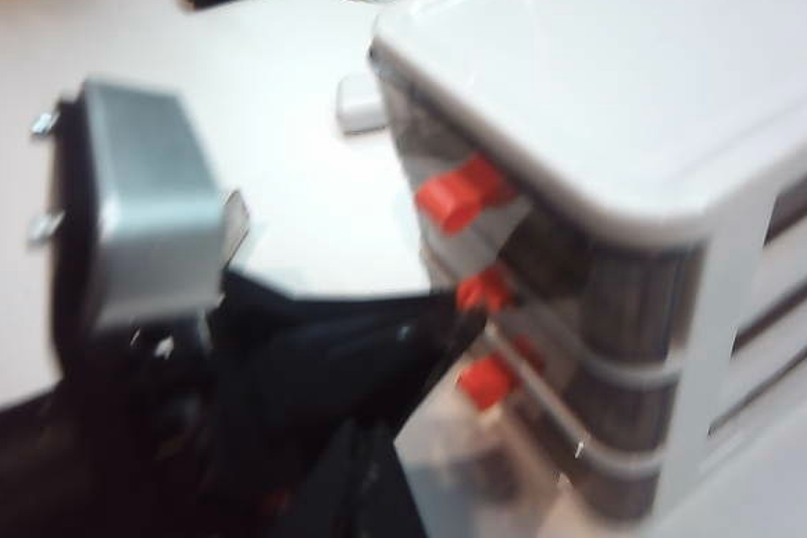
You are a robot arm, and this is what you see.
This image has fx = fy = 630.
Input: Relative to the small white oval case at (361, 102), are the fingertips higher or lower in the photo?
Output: Lower
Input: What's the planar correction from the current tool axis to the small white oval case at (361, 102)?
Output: 1.7 in left, then 3.4 in down
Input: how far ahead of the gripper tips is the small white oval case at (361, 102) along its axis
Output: 13.5 in
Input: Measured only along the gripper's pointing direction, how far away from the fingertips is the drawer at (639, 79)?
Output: 3.7 in
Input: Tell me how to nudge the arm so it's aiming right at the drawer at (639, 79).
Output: 2.4 in right, then 0.9 in up
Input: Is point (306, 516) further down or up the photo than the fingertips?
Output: Down
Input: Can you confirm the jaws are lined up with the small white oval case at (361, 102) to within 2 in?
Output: Nope
